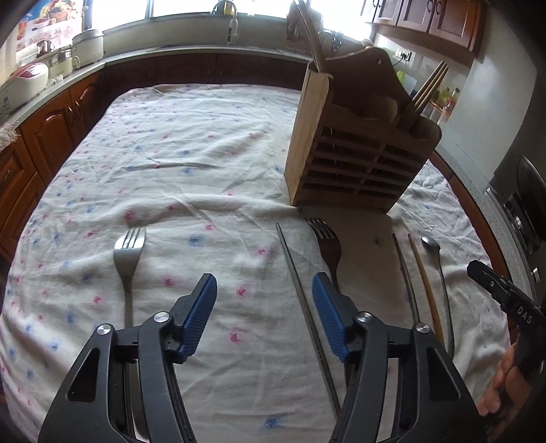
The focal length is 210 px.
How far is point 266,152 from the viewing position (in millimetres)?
277

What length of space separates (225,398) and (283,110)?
1.475 ft

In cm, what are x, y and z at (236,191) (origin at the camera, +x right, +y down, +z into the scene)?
(-2.8, -3.5, 22.3)

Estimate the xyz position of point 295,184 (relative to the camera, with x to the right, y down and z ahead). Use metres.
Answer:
(0.033, -0.040, 0.213)

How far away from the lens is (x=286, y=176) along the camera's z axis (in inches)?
9.74

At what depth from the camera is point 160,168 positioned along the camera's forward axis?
0.746 ft

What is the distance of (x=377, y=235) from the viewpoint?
21.9 cm

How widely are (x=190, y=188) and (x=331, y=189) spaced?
14.9 centimetres

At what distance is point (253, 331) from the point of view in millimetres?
140

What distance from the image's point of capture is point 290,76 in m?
0.960

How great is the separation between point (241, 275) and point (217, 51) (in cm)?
116.3

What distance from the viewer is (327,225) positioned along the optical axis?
0.687 ft

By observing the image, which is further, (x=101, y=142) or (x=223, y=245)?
(x=101, y=142)

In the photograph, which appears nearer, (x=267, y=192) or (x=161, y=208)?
(x=161, y=208)

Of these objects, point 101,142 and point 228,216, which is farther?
point 101,142

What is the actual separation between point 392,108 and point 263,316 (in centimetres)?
20.6

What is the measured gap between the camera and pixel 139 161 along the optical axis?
23.0 cm

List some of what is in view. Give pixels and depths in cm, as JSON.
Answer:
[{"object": "spoon", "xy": [432, 244], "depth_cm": 22.2}, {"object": "white flowered tablecloth", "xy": [177, 163], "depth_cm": 23.6}, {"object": "metal chopstick", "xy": [300, 293], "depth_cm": 16.4}, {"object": "fork", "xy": [128, 259], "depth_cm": 14.6}, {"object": "wooden utensil holder", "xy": [355, 153], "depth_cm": 17.3}]
